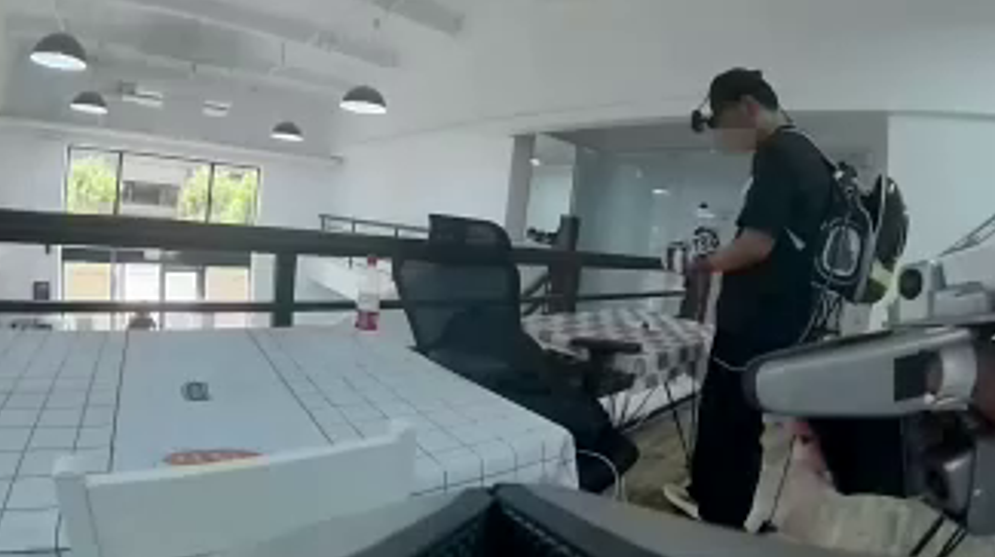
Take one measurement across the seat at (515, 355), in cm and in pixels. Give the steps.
Actual size ≈ 90.8 cm
Edge pixels: (430, 254), (619, 478)
Size in pixels = √((619 - 430)² + (478 - 254)²) = 293 px
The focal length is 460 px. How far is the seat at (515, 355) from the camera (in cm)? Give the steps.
Depth = focal length × actual size / size in pixels = 460 × 90.8 / 293 = 142.6 cm
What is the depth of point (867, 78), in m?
2.42
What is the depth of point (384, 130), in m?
6.00
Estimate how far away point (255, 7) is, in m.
4.66
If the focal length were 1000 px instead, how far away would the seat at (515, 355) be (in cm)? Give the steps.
Depth = focal length × actual size / size in pixels = 1000 × 90.8 / 293 = 309.9 cm
